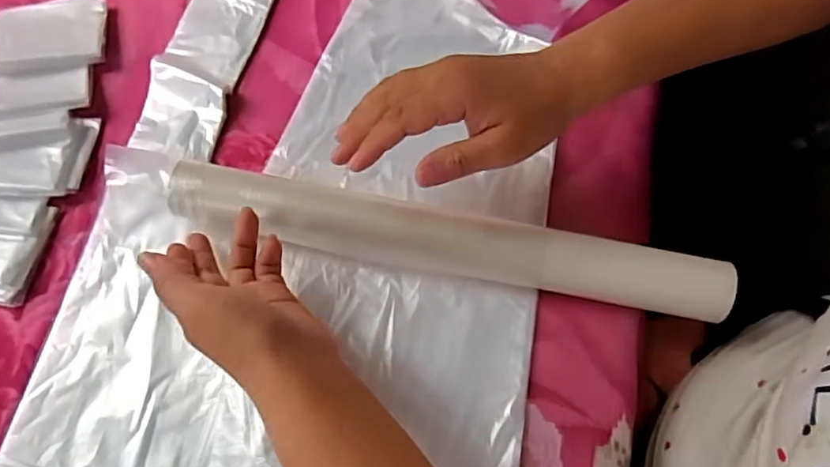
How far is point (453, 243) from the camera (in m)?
0.370
